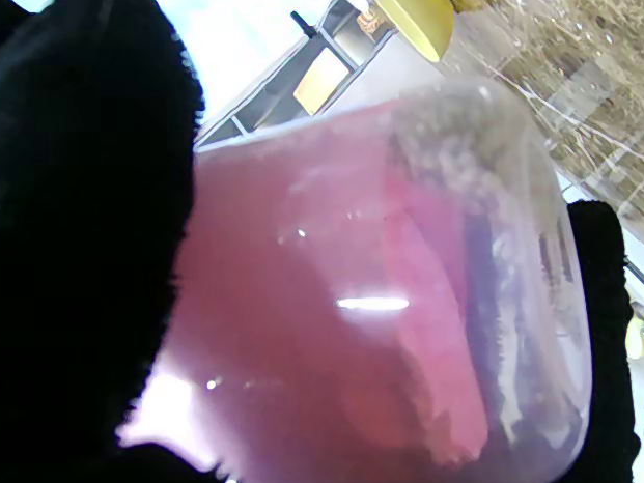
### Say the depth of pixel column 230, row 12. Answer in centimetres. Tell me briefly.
Pixel column 230, row 12 is at a depth of 184.9 centimetres.

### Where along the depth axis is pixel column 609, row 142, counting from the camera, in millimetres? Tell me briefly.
The camera sees pixel column 609, row 142 at a depth of 374 millimetres.

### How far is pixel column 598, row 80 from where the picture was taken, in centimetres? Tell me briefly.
Pixel column 598, row 80 appears at a camera distance of 30.6 centimetres.

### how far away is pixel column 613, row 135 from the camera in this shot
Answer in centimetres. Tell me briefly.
Seen from the camera, pixel column 613, row 135 lies at a depth of 35.4 centimetres.

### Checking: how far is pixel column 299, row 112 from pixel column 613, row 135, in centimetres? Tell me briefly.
The distance of pixel column 299, row 112 from pixel column 613, row 135 is about 66.1 centimetres.

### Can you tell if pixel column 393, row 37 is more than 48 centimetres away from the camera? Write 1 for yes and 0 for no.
1

